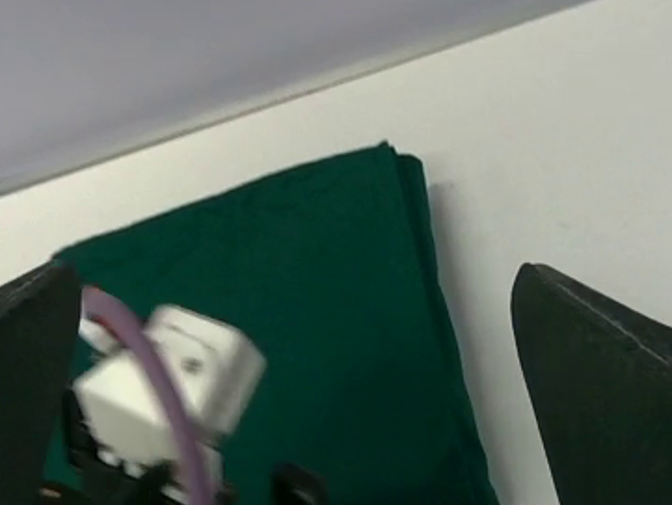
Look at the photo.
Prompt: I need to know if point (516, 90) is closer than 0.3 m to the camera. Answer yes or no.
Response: no

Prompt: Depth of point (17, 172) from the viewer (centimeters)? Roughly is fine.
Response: Maybe 91 cm.

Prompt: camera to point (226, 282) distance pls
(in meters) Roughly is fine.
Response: The camera is 0.61 m from point (226, 282).

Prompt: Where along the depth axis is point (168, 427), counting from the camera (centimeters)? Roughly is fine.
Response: That's 27 cm.

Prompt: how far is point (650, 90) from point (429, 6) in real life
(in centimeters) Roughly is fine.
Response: 24 cm

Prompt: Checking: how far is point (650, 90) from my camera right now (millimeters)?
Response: Close to 629 mm.

